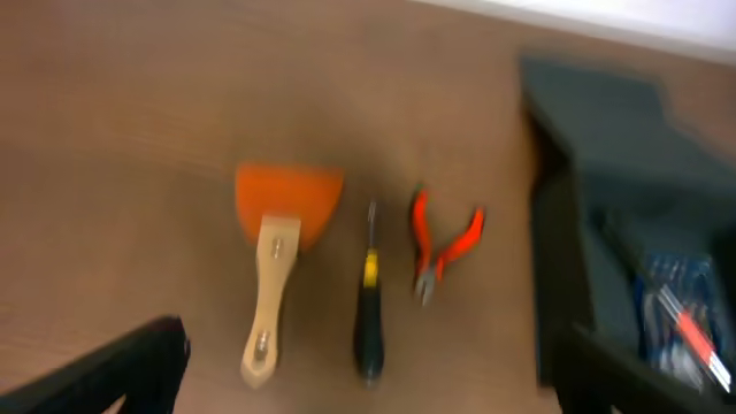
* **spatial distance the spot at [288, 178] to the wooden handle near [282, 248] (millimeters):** 73
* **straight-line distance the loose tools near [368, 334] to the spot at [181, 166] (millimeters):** 240
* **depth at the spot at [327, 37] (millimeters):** 472
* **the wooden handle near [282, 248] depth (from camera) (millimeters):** 320
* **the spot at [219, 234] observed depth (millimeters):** 334
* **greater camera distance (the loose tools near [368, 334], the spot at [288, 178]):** spot at [288, 178]
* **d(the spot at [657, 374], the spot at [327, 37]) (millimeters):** 486
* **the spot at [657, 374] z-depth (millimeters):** 66
